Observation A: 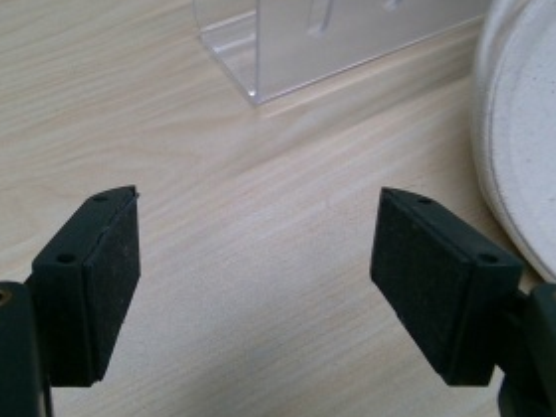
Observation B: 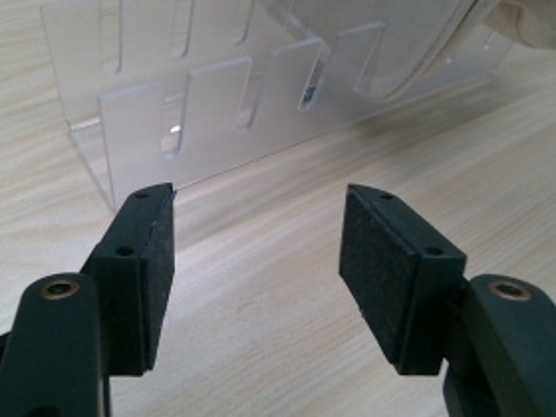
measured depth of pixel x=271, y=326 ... 17.9 cm
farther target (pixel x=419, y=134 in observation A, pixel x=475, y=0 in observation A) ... Pixel x=475, y=0 in observation A
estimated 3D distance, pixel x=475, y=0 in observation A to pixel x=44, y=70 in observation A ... 22.0 cm
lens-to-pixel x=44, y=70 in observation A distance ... 20.9 cm
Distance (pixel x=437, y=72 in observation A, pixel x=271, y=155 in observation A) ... 9.7 cm
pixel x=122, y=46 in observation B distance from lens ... 20.6 cm
